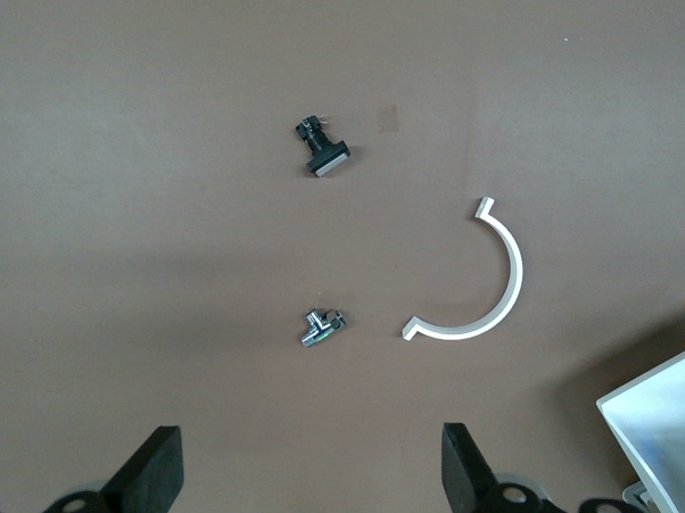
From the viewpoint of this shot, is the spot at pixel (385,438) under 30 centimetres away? no
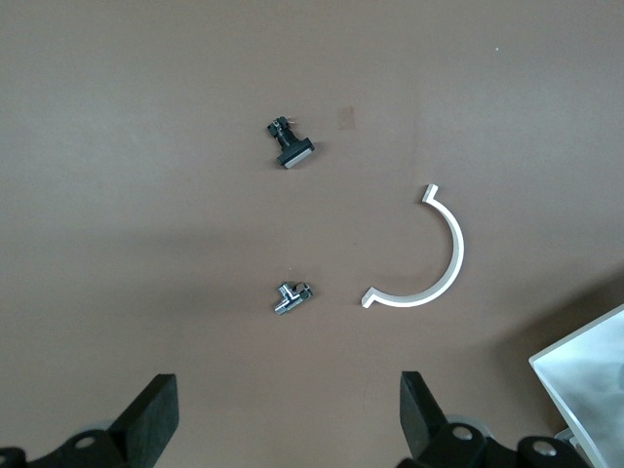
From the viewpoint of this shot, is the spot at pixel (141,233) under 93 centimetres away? yes
